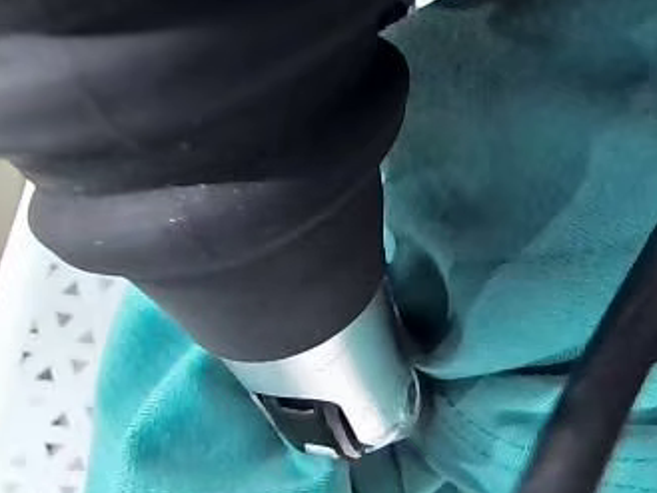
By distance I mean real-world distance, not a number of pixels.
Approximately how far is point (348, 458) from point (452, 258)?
3.6cm

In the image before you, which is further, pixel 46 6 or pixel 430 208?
pixel 430 208

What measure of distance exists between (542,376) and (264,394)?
0.041 meters

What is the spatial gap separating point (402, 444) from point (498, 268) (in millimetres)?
42

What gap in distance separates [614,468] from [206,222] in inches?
2.79

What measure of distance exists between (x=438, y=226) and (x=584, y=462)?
3.8 cm

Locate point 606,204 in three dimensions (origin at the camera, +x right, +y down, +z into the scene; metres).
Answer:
(0.039, -0.006, 0.081)

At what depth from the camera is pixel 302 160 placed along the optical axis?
0.205 ft

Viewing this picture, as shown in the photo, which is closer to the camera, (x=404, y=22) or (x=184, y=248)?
(x=184, y=248)

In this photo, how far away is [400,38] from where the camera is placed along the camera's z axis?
0.091 m

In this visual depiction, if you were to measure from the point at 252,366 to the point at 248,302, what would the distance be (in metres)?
0.012

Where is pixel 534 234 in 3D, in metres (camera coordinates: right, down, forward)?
(0.030, -0.002, 0.084)

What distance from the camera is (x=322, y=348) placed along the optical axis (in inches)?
3.02

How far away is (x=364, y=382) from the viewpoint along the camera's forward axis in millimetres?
83

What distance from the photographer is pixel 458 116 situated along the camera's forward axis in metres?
0.088

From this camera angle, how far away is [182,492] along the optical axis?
93 millimetres

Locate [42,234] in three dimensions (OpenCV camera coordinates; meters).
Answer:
(-0.033, -0.001, 0.072)

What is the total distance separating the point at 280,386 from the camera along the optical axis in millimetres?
81

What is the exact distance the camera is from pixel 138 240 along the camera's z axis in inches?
2.64

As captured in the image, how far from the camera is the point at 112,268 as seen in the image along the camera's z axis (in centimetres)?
7.1

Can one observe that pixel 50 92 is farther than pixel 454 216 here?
No
